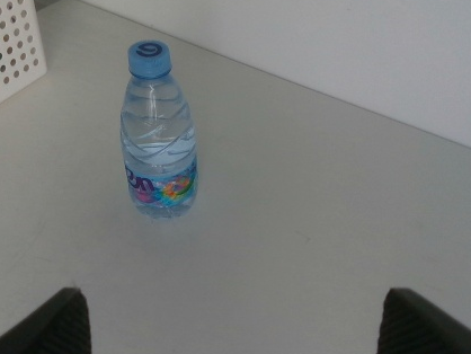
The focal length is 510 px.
(1) On a crowded shelf, which would be easier to squeeze into a gap, the bottle at [158, 125] or the blue cap at [148, 54]?
[A] the bottle
[B] the blue cap
Solution: B
(2) If you stood in front of the camera looking at it, would the bottle at [158, 125] be on your left?
[A] yes
[B] no
Solution: B
(3) If each were laid down on its own shelf, which would need the shorter shelf, the blue cap at [148, 54] or the bottle at [158, 125]?
[A] the bottle
[B] the blue cap
Solution: B
